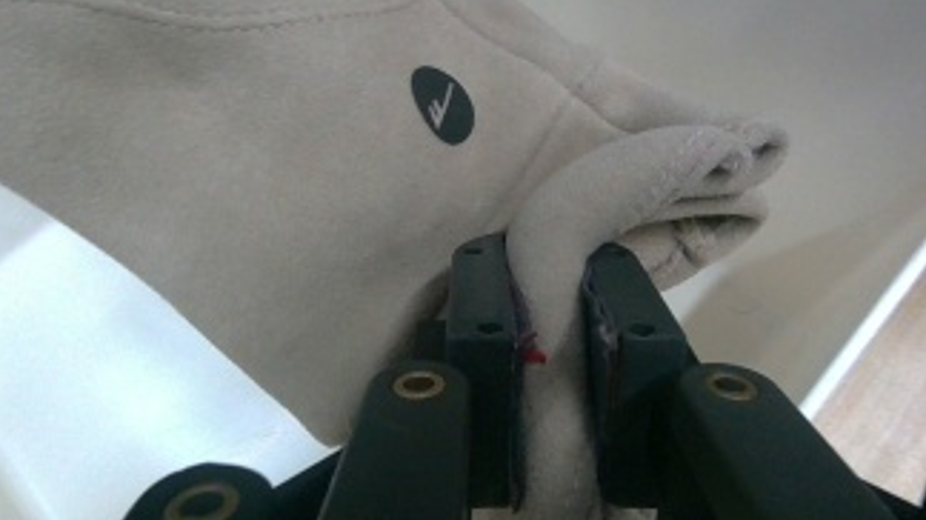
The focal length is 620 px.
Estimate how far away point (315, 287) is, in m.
0.104
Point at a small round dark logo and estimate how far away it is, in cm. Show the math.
Pixel: (441, 95)
Edges: (414, 75), (470, 132)
Apparent span = sqrt((470 - 414)^2 + (132 - 75)^2) = 80 px
True span ≈ 1.7 cm
Distance from the camera = focal length * true span / apparent span = 620 * 1.7 / 80 = 13.2 cm
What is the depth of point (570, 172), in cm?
11.3
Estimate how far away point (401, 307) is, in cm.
11.0
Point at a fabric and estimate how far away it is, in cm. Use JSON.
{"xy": [275, 101], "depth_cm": 10.4}
